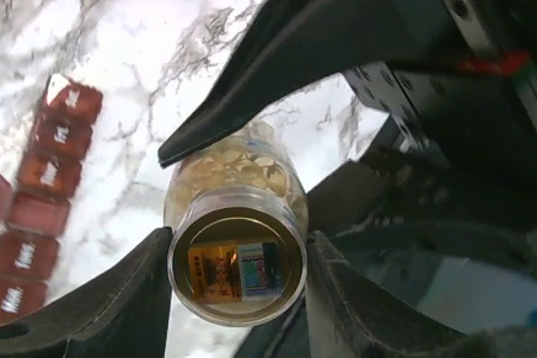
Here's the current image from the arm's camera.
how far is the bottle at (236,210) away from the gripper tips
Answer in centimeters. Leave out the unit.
2.2
